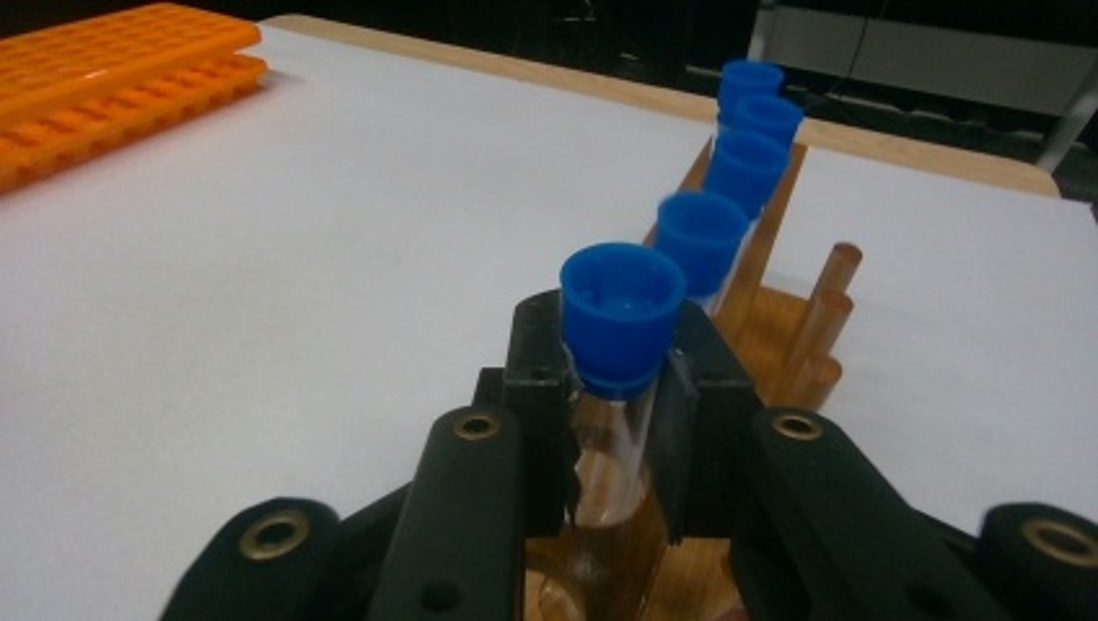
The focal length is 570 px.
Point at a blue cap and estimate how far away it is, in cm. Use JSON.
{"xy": [622, 283], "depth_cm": 8.4}
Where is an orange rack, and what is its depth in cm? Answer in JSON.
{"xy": [107, 76], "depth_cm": 36.2}
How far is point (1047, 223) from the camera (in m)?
0.323
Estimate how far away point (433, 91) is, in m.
0.459
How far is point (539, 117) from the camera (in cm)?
42.4
